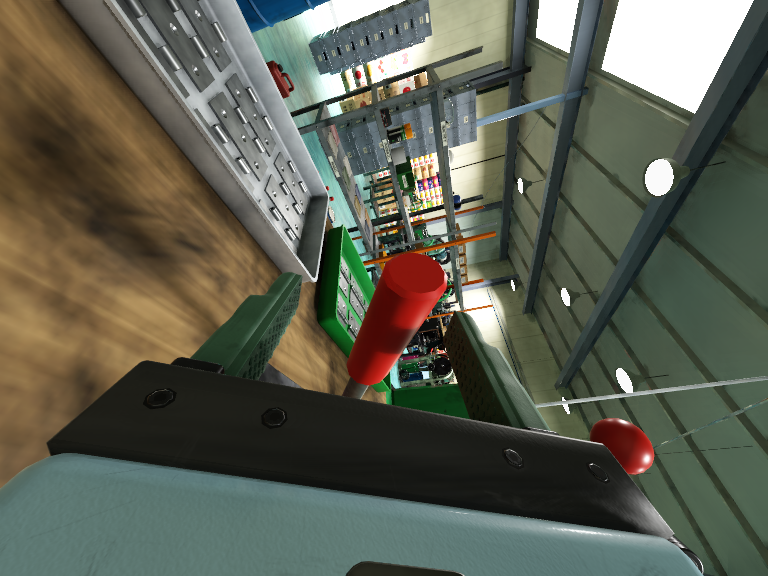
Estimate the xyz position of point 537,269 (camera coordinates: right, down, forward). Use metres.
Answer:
(5.004, -0.603, 9.153)

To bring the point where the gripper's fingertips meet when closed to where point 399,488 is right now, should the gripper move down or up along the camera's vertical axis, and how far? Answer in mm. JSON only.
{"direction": "down", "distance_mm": 23}

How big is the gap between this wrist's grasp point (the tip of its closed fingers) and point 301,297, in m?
0.332

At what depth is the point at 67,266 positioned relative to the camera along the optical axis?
171mm

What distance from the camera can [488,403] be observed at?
101 millimetres

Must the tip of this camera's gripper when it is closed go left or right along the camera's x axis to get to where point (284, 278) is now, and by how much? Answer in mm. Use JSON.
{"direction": "left", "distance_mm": 43}

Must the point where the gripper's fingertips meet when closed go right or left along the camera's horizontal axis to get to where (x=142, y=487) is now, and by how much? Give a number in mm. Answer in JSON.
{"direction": "left", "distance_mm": 29}

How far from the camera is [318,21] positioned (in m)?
5.080

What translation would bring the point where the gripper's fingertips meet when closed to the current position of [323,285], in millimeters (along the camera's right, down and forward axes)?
(-111, -16, 383)

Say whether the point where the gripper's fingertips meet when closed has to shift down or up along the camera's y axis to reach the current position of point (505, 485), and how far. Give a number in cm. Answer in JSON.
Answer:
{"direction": "down", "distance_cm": 2.7}

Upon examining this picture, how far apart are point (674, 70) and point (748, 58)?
3.967 feet

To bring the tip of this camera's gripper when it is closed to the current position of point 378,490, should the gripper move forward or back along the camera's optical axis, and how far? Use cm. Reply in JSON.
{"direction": "back", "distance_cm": 10.5}

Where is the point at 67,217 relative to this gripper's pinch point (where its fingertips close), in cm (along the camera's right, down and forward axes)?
(-19.5, -5.6, 2.4)

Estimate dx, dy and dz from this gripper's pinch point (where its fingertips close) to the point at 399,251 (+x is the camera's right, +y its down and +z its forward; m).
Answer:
(0.371, -0.875, 6.489)

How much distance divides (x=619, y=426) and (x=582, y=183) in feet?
23.157

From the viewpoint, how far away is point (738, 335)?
352.3 centimetres

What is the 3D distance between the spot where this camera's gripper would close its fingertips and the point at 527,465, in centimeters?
10.2

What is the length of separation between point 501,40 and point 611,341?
25.826 ft

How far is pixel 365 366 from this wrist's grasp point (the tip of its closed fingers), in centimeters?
3.1

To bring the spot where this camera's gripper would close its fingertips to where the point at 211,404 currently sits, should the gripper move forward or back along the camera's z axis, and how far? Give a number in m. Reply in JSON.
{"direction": "back", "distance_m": 0.099}
